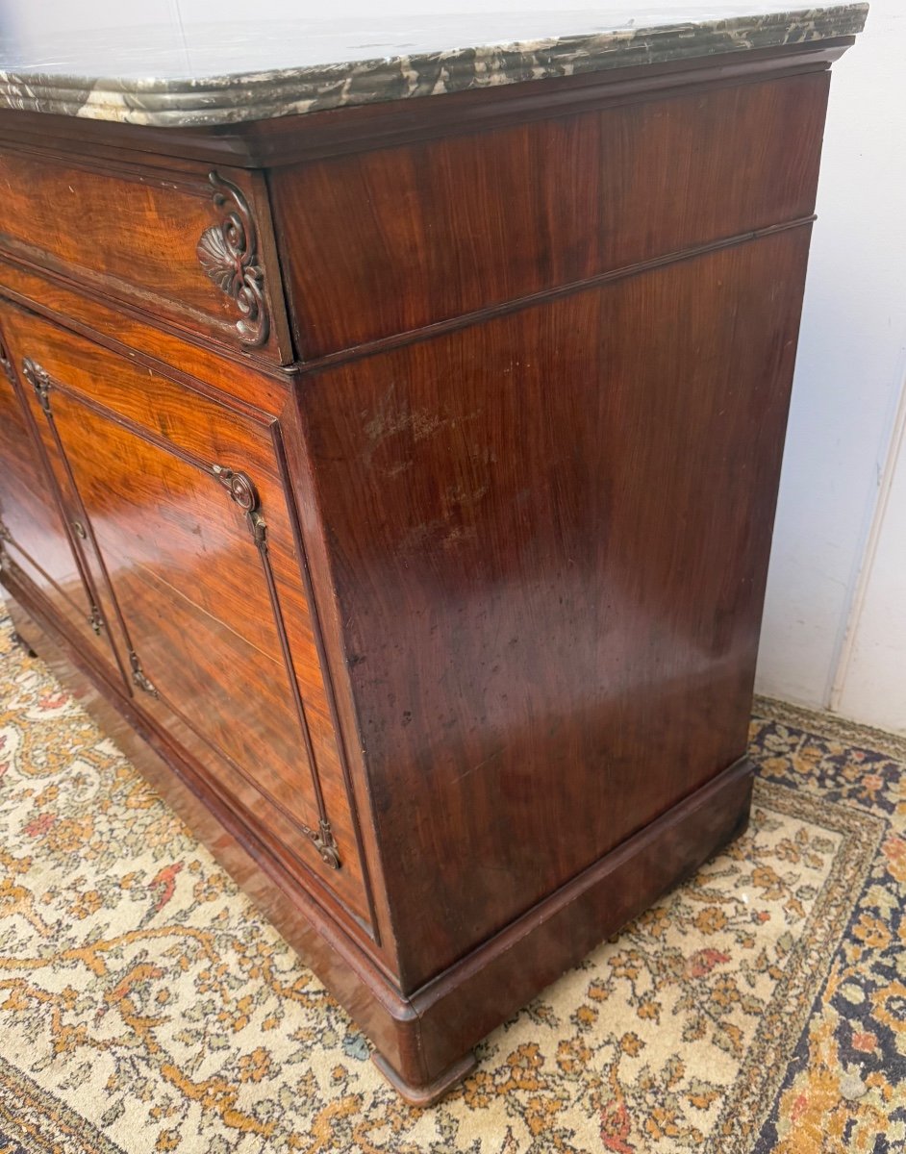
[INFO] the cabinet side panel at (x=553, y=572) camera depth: 1.212m
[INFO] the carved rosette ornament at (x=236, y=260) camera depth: 0.950m
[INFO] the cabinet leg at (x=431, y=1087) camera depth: 1.351m
